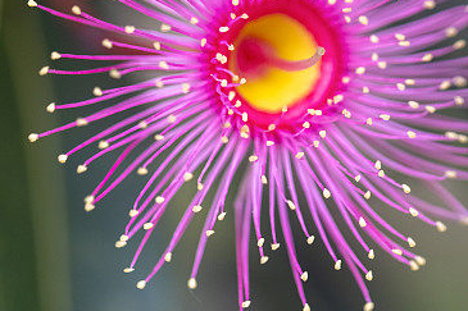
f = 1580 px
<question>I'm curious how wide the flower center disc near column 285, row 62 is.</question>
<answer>0.4in</answer>
